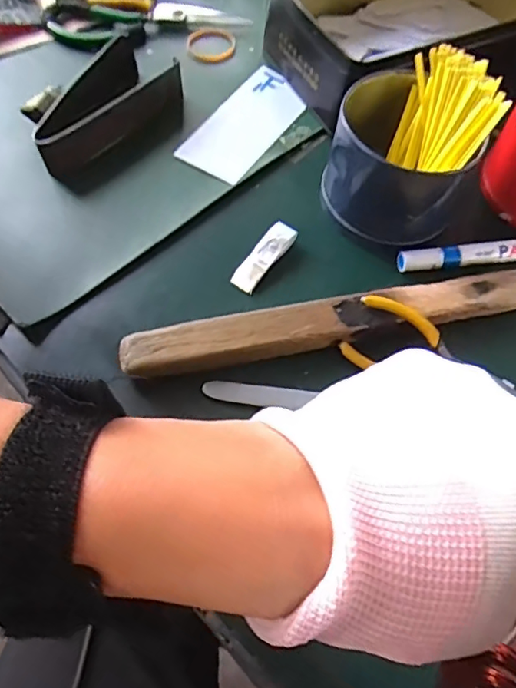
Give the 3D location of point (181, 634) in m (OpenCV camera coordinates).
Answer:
(-0.058, 0.219, 0.417)

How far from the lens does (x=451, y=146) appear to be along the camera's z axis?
377mm

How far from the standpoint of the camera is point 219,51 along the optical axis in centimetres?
50.7

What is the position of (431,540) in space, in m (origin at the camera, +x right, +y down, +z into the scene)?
(0.046, 0.052, 0.147)

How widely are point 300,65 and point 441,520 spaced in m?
0.417

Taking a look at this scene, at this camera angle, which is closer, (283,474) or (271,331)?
(283,474)

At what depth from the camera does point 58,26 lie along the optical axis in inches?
20.33

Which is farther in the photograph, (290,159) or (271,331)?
(290,159)

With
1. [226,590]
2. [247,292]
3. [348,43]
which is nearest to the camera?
[226,590]

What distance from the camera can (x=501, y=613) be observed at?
0.517ft

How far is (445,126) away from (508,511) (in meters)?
0.303

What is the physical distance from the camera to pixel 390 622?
0.147 m

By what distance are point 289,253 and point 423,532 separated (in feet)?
0.937

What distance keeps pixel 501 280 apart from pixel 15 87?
430 mm

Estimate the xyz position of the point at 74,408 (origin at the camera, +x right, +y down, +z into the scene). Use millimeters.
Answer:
(-50, 18, 151)

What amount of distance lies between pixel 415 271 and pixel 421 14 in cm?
27.9

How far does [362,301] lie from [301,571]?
23.8 cm

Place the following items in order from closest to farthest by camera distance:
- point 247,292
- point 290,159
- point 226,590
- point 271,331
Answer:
point 226,590 < point 271,331 < point 247,292 < point 290,159

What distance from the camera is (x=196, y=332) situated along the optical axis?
0.345m

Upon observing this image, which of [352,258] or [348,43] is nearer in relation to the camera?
[352,258]

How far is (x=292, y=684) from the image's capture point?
0.286 metres

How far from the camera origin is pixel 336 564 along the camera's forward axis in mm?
138

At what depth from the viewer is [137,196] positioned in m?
0.427
